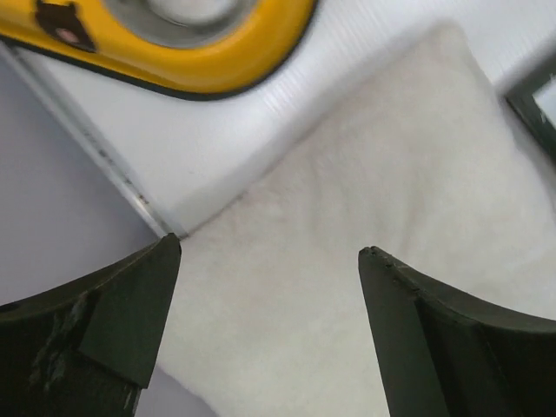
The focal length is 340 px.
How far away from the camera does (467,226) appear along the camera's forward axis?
9.50 inches

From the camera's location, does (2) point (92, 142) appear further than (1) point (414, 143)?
Yes

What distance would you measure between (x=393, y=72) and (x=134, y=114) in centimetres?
24.3

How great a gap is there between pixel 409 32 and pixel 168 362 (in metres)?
0.349

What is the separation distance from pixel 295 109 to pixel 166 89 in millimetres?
118

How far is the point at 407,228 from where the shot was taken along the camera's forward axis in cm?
25.1

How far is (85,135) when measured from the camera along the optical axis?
0.350 meters

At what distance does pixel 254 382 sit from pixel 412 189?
0.669 ft

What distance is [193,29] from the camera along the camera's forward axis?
28.3cm

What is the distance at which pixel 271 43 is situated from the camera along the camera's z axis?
0.270 m

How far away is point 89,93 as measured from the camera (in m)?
0.331

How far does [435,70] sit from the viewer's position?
240mm

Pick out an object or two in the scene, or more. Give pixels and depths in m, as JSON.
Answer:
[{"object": "yellow pet bowl", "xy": [200, 43], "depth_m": 0.264}, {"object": "fluffy white cushion", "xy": [365, 200], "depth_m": 0.253}]

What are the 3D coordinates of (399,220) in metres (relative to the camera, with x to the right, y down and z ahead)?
(0.088, 0.006, 0.251)

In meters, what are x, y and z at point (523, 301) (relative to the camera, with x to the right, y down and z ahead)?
(0.183, 0.067, 0.253)

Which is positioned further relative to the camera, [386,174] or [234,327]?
[234,327]

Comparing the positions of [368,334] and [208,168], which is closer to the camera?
[368,334]

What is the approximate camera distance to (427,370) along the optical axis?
0.265 feet
